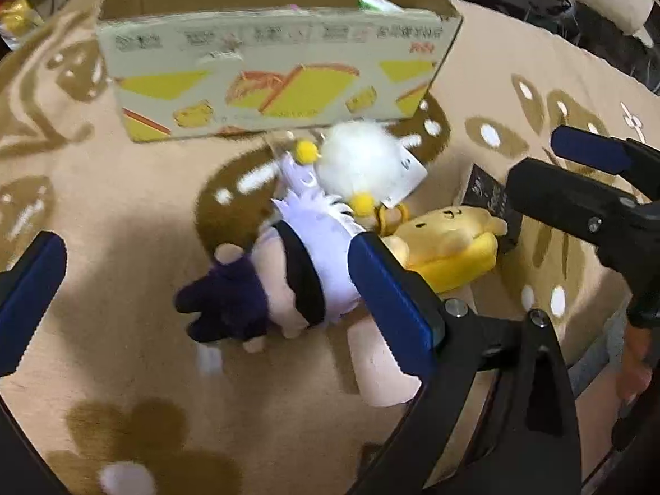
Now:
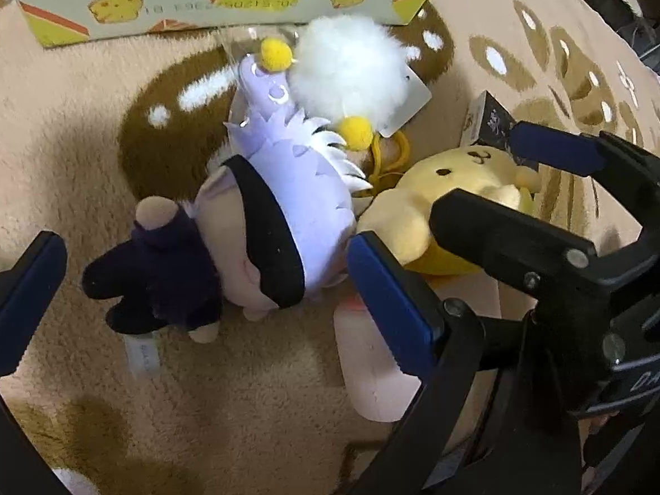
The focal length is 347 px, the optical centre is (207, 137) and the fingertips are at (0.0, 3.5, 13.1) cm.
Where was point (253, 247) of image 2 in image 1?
[291, 278]
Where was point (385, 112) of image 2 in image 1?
[384, 189]
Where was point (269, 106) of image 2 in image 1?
[301, 188]
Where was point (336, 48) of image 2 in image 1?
[348, 146]
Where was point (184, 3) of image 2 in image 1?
[242, 115]
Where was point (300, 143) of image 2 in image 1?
[321, 211]
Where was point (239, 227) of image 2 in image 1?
[281, 265]
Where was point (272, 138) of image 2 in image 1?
[302, 208]
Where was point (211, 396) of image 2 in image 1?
[255, 397]
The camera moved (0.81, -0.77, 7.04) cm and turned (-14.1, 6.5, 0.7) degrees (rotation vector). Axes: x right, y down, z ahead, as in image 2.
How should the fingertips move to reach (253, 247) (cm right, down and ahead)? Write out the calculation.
In image 1: (291, 278)
Lens distortion: too large to triangulate
Depth by eye ≈ 11.1 cm
Right of the camera ≈ 1.5 cm
Down from the camera ≈ 3.7 cm
Offset = (right, down, depth) − fingertips = (1.5, 3.7, 11.1) − (0.0, 3.5, 13.1) = (1.5, 0.2, -2.0) cm
If I closed now, would that point be between the fingertips? yes
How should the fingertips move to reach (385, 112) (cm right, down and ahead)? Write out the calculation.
In image 1: (384, 189)
Lens distortion: too large to triangulate
Depth by eye ≈ 14.9 cm
Right of the camera ≈ 8.4 cm
Down from the camera ≈ -1.1 cm
Offset = (right, down, depth) − fingertips = (8.4, -1.1, 14.9) − (0.0, 3.5, 13.1) = (8.4, -4.6, 1.8) cm
If I closed now, would that point be between the fingertips? no
